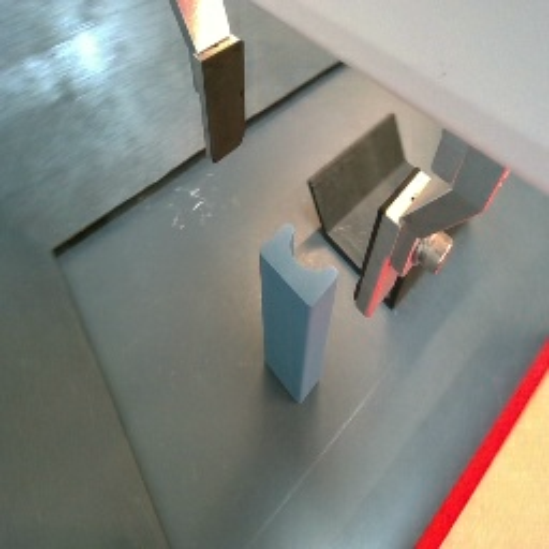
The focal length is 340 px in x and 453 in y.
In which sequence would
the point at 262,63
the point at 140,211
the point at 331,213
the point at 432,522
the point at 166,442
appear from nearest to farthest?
the point at 432,522, the point at 166,442, the point at 331,213, the point at 140,211, the point at 262,63

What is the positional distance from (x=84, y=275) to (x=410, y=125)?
368 millimetres

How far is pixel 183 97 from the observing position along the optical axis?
0.35 m

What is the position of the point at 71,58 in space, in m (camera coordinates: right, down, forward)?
(-0.181, -0.151, 0.306)

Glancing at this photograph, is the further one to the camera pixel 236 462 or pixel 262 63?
pixel 262 63

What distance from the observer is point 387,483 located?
0.723 ft

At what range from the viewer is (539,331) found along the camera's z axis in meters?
0.27

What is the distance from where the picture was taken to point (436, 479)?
221mm

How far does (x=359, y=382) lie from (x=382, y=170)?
0.557ft

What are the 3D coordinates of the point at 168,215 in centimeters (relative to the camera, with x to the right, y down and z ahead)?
(-9.8, -4.5, 33.1)

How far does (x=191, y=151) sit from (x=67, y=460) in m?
0.24

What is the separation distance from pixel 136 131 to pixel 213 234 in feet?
0.36

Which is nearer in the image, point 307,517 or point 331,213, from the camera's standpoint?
point 307,517

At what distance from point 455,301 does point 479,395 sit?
6.2 cm

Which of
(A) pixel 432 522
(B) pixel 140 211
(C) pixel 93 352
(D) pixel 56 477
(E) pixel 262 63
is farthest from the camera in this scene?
(E) pixel 262 63

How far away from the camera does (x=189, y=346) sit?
0.878ft

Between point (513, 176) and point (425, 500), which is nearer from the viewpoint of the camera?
point (425, 500)

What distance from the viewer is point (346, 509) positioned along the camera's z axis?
0.21m

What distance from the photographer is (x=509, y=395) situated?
24.5cm

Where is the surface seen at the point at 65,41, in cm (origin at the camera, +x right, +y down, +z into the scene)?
(-18.6, -16.2, 30.5)

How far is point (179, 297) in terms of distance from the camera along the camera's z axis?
288 mm

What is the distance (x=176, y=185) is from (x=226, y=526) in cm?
24.5

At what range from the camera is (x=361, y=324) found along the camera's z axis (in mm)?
274
